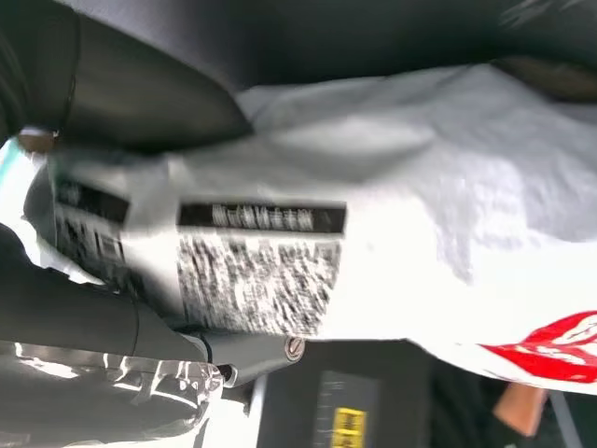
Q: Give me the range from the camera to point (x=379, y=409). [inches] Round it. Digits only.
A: 14
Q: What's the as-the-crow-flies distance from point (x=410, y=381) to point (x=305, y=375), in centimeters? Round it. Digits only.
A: 10
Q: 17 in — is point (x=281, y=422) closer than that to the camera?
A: yes
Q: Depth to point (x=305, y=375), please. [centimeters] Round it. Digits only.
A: 35
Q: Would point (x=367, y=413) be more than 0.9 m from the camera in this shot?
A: no
